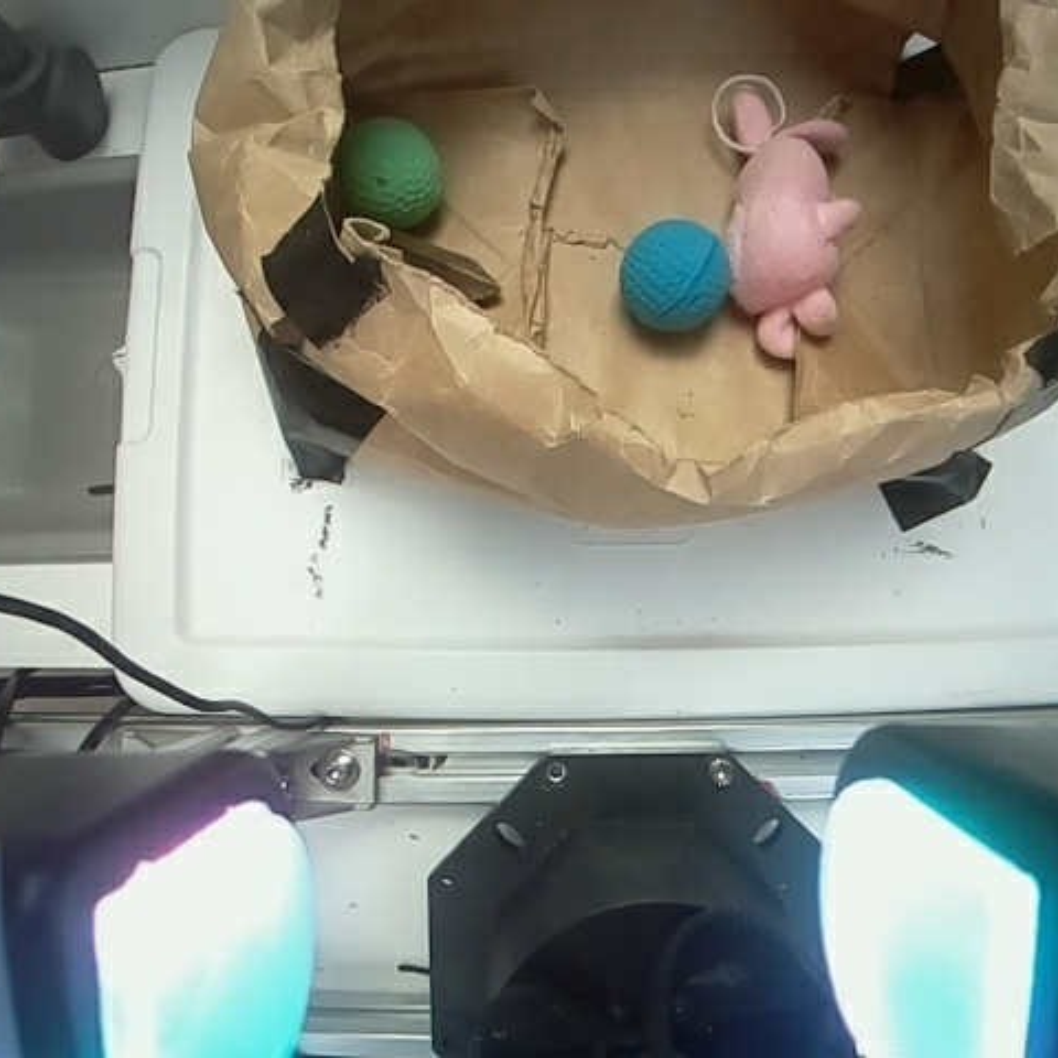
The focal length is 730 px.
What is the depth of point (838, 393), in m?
0.275
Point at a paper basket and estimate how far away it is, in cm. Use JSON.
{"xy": [594, 430], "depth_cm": 15.6}
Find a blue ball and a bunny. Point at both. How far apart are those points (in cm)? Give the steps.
Blue ball: pixel (675, 274), depth ≈ 25.4 cm
Bunny: pixel (790, 221), depth ≈ 25.3 cm
Difference in the image plane ≈ 4.5 cm
Depth difference = 25.4 - 25.3 = 0.1 cm
Straight-line distance = √(difference in the image plane² + depth difference²) = √(4.5² + 0.1²) = 4.5 cm
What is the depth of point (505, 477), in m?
0.191
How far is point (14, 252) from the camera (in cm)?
32.5
